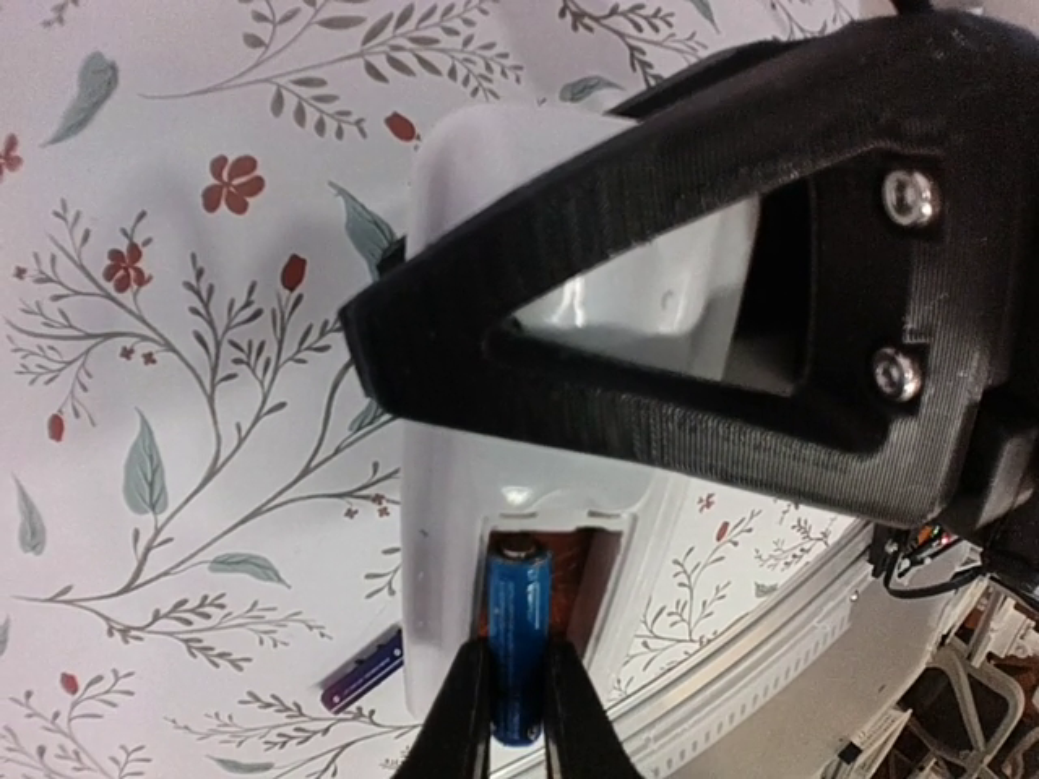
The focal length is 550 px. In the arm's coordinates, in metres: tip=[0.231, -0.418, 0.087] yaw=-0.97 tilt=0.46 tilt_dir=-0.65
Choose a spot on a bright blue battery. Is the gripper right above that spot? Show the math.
Bright blue battery: pixel (517, 563)
Going straight down, the gripper lands at: (516, 668)
Offset right in the picture: about -0.001 m
Offset up in the picture: about 0.026 m
Picture right, in the arm's axes = (cos(yaw), sin(yaw)) = (cos(-0.97), sin(-0.97)) = (0.565, -0.825)
Picture up, in the arm's axes = (-sin(yaw), cos(yaw)) = (0.825, 0.565)
Move = offset right * picture right + offset up * picture up = -0.001 * (0.565, -0.825) + 0.026 * (0.825, 0.565) = (0.021, 0.016) m
Goal = tip + move = (0.231, -0.418) + (0.021, 0.016) = (0.252, -0.402) m
Length of the move = sqrt(0.021^2 + 0.016^2) = 0.026 m
Lined up (within 0.02 m)? 0.026 >= 0.02, so no
